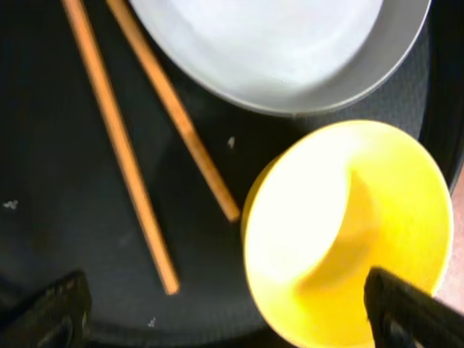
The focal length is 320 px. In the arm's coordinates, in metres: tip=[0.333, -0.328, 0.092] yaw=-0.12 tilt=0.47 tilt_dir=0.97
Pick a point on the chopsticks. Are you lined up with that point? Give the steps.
Chopsticks: pixel (118, 145)
Spot straight below the gripper: (192, 223)
Offset right in the picture ≈ -0.041 m
Offset up in the picture ≈ 0.045 m
Picture right, in the arm's axes = (cos(yaw), sin(yaw)) = (cos(-0.12), sin(-0.12)) = (0.993, -0.120)
Picture up, in the arm's axes = (-sin(yaw), cos(yaw)) = (0.120, 0.993)
Move = offset right · picture right + offset up · picture up = -0.041 · (0.993, -0.120) + 0.045 · (0.120, 0.993) = (-0.035, 0.050) m
New position = tip + move = (0.333, -0.328) + (-0.035, 0.050) = (0.298, -0.278) m
Length of the move = √((-0.035)² + 0.050²) = 0.061 m
Lined up (within 0.02 m)? 0.061 ≥ 0.02, so no
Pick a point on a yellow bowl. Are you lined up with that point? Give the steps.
Yellow bowl: pixel (351, 232)
Spot straight below the gripper: (192, 223)
Offset right in the picture ≈ 0.105 m
Offset up in the picture ≈ -0.009 m
Picture right, in the arm's axes = (cos(yaw), sin(yaw)) = (cos(-0.12), sin(-0.12)) = (0.993, -0.120)
Picture up, in the arm's axes = (-sin(yaw), cos(yaw)) = (0.120, 0.993)
Move = offset right · picture right + offset up · picture up = 0.105 · (0.993, -0.120) + (-0.009) · (0.120, 0.993) = (0.103, -0.022) m
New position = tip + move = (0.333, -0.328) + (0.103, -0.022) = (0.436, -0.350) m
Length of the move = √(0.103² + (-0.022)²) = 0.105 m
Lined up (within 0.02 m)? 0.105 ≥ 0.02, so no
